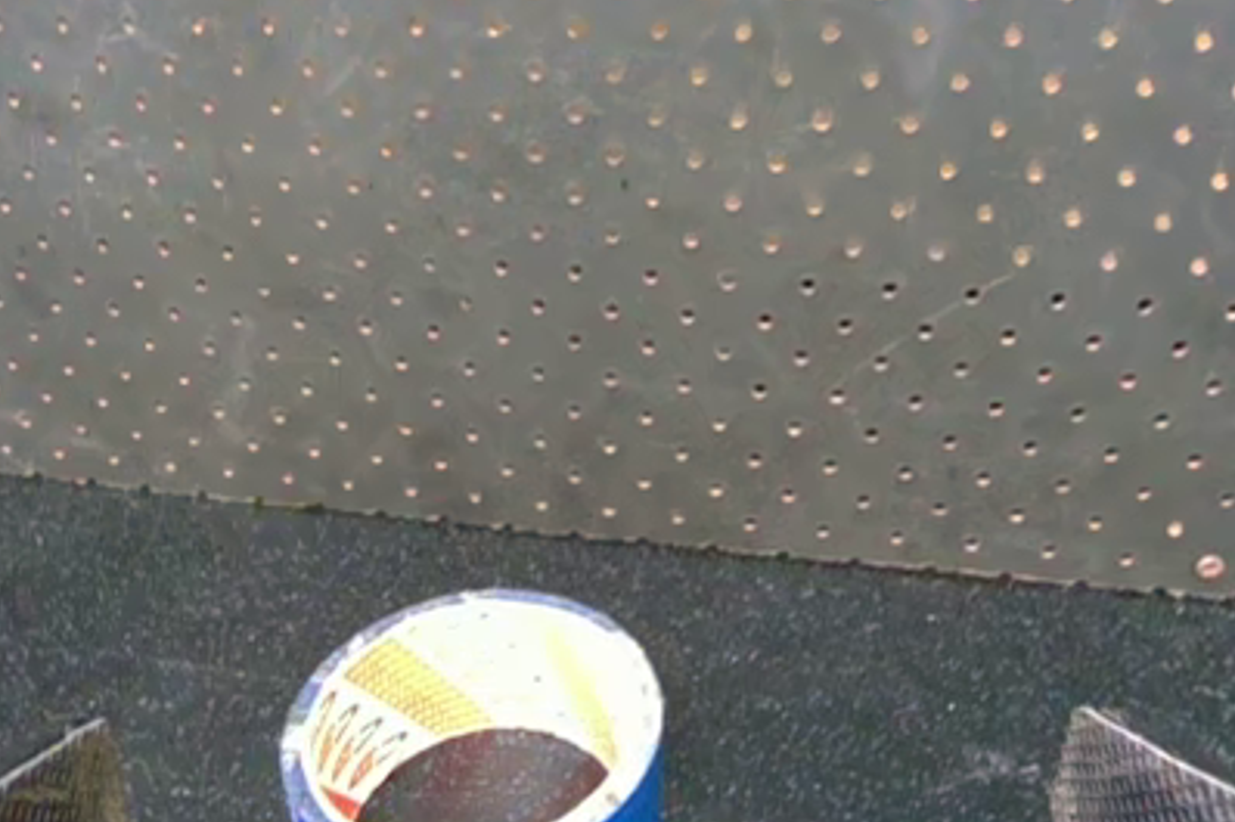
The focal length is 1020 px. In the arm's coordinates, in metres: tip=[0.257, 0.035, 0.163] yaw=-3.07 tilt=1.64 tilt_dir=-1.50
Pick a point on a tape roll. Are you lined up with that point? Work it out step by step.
Tape roll: pixel (479, 780)
Going straight down, the gripper lands: below the picture
Offset right in the picture ≈ -0.043 m
Offset up in the picture ≈ 0.119 m
Picture right, in the arm's axes = (cos(yaw), sin(yaw)) = (cos(-3.07), sin(-3.07)) = (-0.997, -0.072)
Picture up, in the arm's axes = (-sin(yaw), cos(yaw)) = (0.072, -0.997)
Move = offset right * picture right + offset up * picture up = -0.043 * (-0.997, -0.072) + 0.119 * (0.072, -0.997) = (0.051, -0.116) m
Target = tip + move = (0.257, 0.035) + (0.051, -0.116) = (0.308, -0.081) m
Distance to move = sqrt(0.051^2 + (-0.116)^2) = 0.127 m
Lined up (within 0.02 m)? 0.127 >= 0.02, so no
